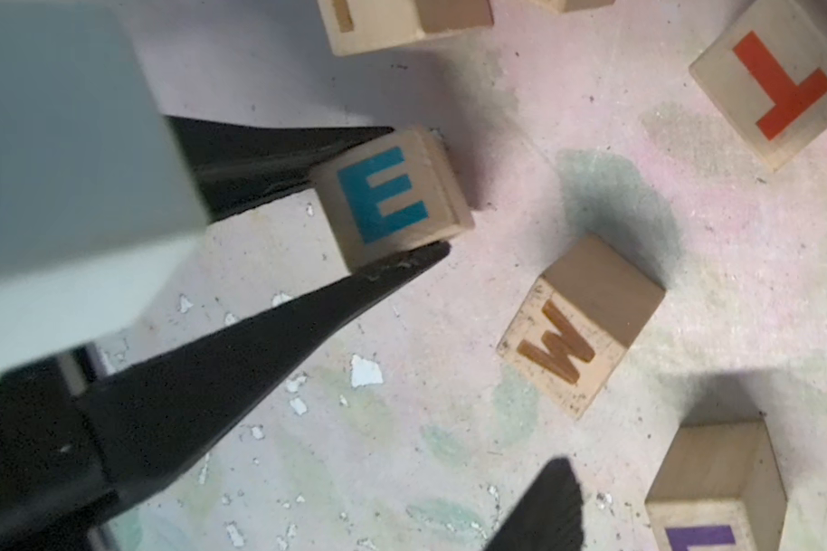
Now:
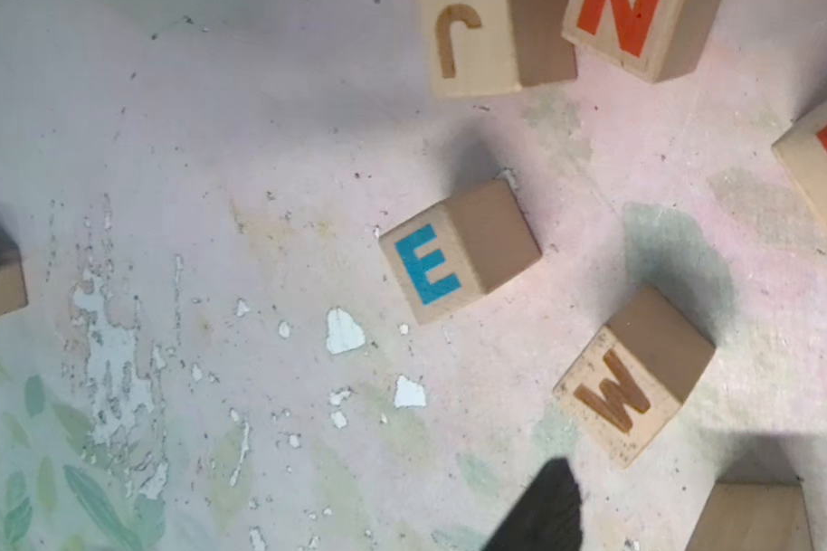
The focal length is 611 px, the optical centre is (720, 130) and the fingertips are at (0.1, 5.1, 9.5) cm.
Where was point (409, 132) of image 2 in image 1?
[328, 102]
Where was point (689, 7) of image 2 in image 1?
out of view
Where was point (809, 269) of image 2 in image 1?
[751, 199]
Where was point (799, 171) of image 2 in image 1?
[719, 91]
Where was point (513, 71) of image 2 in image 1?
[413, 16]
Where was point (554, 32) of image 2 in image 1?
out of view
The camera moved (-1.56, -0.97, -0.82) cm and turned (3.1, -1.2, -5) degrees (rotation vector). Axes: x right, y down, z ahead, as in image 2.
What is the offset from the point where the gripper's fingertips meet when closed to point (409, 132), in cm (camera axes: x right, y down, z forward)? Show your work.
Match in image 1: (328, 102)
Lens distortion: small
Without the rotation = (328, 102) rotated by (-3.1, 1.2, 5) degrees = (349, 102)
Parallax in x = 349 - 409 = -60 px
Pixels from centre = 349 - 720 = -371 px
Depth = (focal length × move right - pixels from centre × move ahead) / parallax = (611 × (-1.56) - (-371) × (-0.82)) / (-60) = (-953.16 - 304.22) / (-60) = -1257.38 / (-60) = 21.0 cm
Right of the camera = (x - centre x) × depth / focal length = (409 - 720) × 21.0 / 611 = -10.7 cm
Down from the camera = (y - centre y) × depth / focal length = (132 - 130) × 21.0 / 611 = 0.1 cm
From the fingertips = (right, down, depth) - fingertips = (-10.7, 0.1, 21.0) - (0.1, 5.1, 9.5) = (-10.8, -5.0, 11.5) cm
If I closed now, would that point be between the fingertips? no
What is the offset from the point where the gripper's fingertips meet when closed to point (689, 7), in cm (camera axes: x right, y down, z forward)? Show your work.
Match in image 1: out of view, so can't triangulate
Depth by eye ≈ 15.1 cm
Right of the camera ≈ -0.8 cm
Down from the camera ≈ -2.8 cm
From the fingertips = (right, down, depth) - fingertips = (-0.8, -2.8, 15.1) - (0.1, 5.1, 9.5) = (-0.9, -7.9, 5.6) cm
If I closed now, would that point be between the fingertips? no
